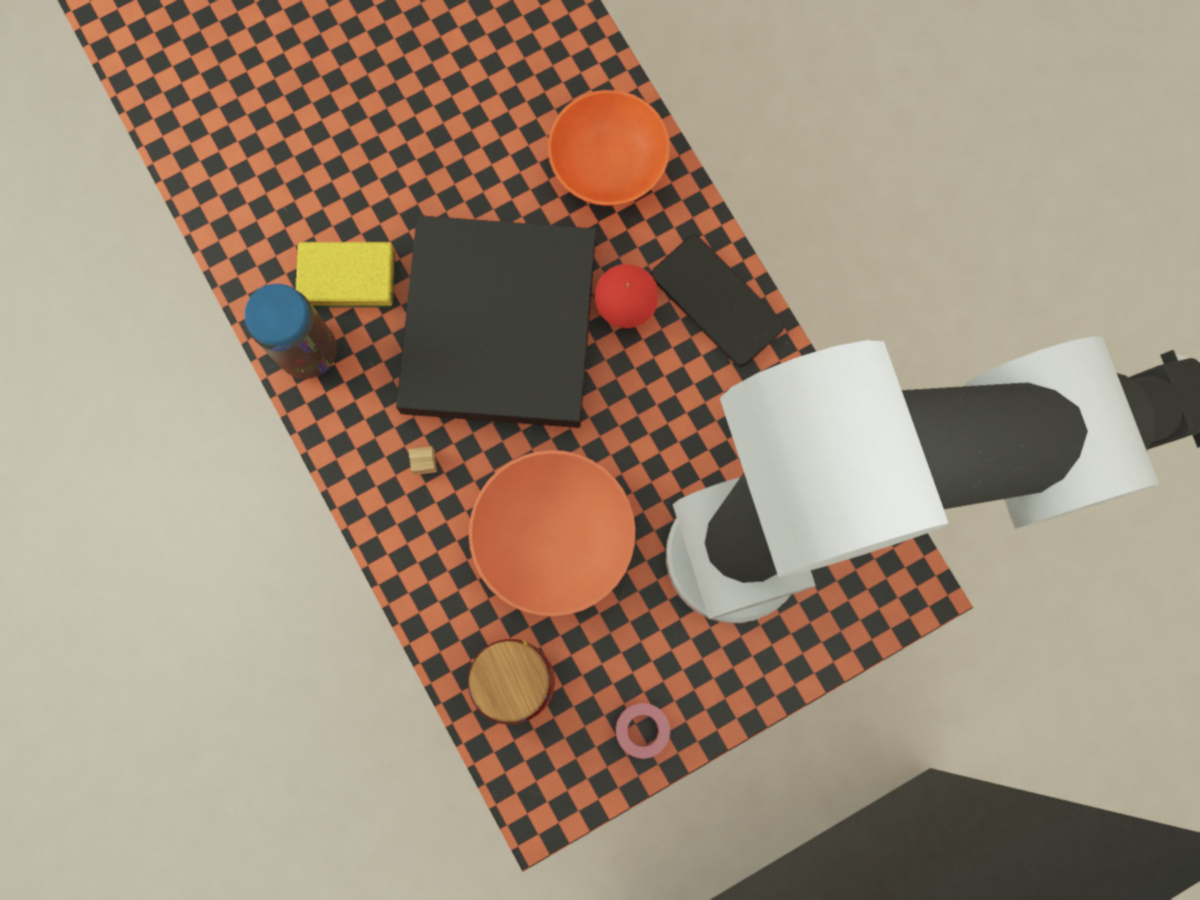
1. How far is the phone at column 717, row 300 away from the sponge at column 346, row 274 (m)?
0.40 m.
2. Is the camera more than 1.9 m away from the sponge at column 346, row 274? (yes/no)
No.
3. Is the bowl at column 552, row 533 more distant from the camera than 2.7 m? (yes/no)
No.
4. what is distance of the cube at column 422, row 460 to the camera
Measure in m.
1.37 m.
